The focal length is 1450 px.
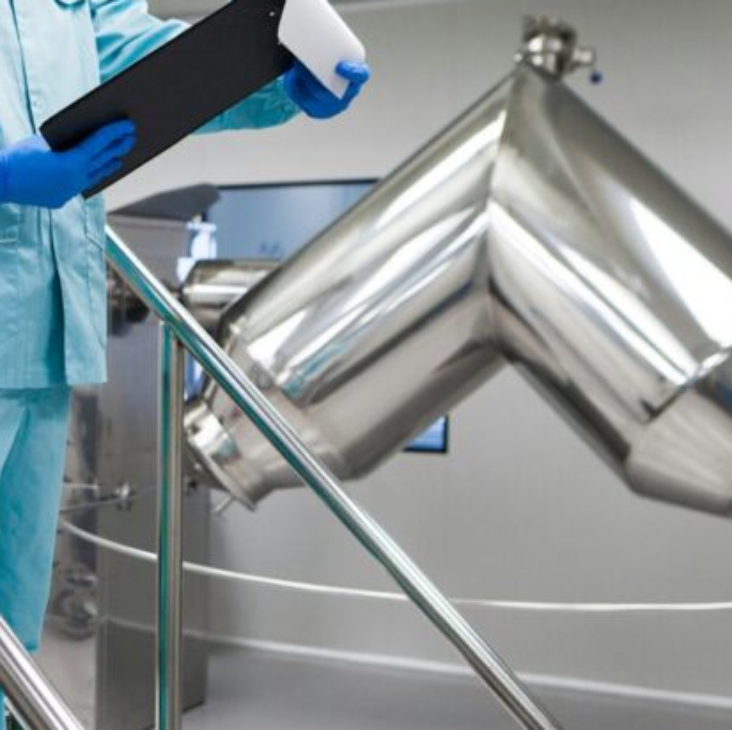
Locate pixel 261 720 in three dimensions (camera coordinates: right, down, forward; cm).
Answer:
(-34, 114, 459)

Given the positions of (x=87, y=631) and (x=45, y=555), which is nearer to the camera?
(x=45, y=555)

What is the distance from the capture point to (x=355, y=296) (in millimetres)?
3518

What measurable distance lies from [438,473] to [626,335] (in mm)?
1979

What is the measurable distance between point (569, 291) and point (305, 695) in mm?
2139

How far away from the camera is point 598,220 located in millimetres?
3370

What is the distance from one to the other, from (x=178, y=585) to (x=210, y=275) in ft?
7.74

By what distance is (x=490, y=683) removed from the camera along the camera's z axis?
1.73 meters

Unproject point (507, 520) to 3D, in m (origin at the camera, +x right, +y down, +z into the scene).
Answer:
(0.49, 0.54, 5.09)

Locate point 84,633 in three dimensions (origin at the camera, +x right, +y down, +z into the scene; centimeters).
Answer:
(-84, 80, 422)

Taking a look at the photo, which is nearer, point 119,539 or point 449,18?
point 119,539

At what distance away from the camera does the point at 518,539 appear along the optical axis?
5.07m

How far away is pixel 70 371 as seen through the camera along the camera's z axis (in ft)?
4.81

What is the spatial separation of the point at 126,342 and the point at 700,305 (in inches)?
69.9

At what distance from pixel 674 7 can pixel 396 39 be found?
100 cm

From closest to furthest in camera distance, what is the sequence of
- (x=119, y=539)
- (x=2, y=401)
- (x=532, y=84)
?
(x=2, y=401) → (x=532, y=84) → (x=119, y=539)

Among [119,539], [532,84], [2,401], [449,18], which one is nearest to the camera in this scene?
[2,401]

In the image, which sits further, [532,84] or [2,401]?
[532,84]

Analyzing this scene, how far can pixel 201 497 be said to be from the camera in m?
4.99

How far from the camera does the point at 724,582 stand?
480cm

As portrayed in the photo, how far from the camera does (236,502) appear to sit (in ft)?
12.3

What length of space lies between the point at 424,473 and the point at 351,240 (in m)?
1.79

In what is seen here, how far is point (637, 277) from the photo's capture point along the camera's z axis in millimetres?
3316
